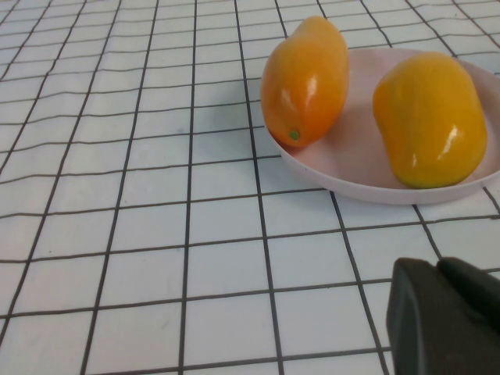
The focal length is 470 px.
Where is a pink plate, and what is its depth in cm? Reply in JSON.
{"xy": [348, 162], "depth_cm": 33.4}
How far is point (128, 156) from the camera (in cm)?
36.3
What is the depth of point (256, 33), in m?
0.508
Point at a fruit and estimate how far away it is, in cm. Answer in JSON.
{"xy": [305, 86], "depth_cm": 30.6}
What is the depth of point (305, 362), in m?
0.229
